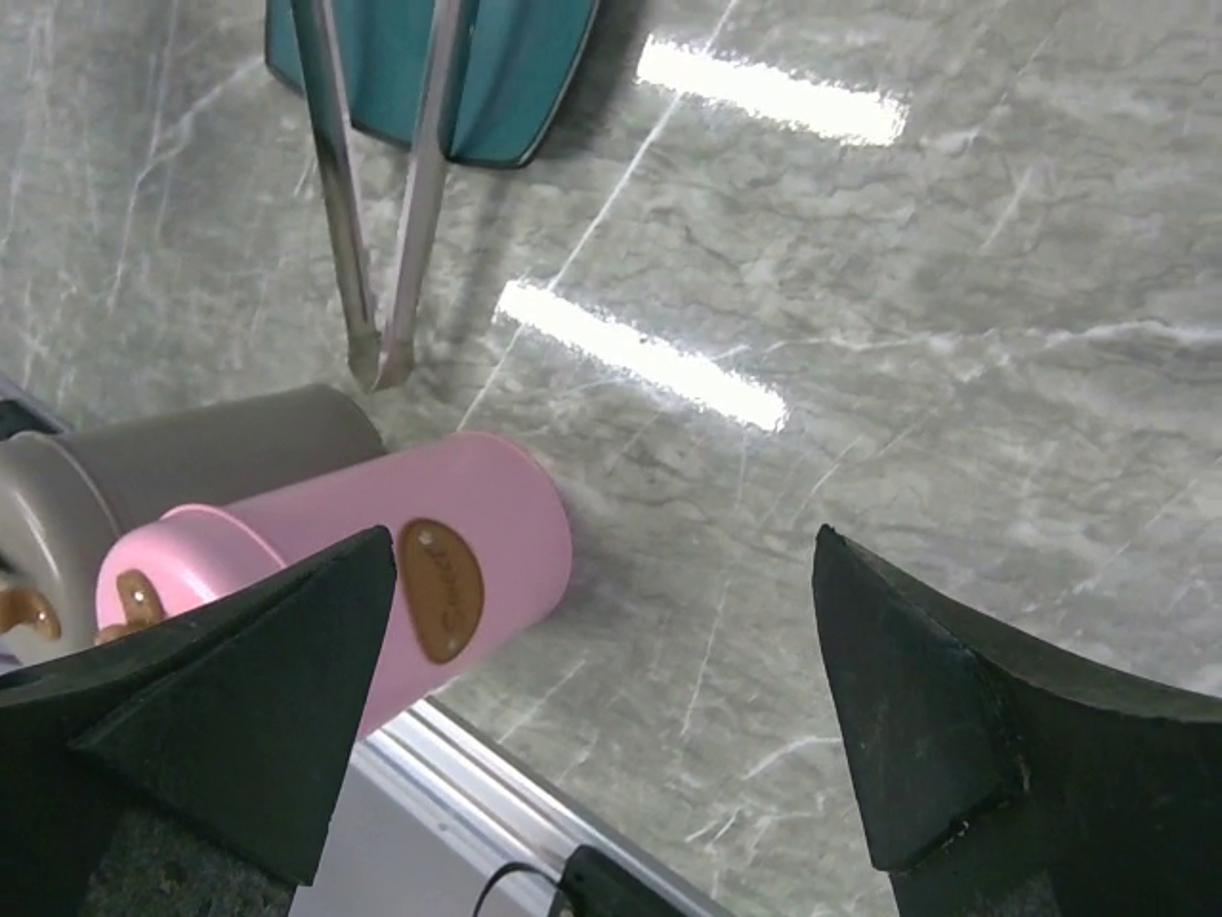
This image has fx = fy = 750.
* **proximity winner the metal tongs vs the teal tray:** teal tray
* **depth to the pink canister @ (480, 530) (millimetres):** 312
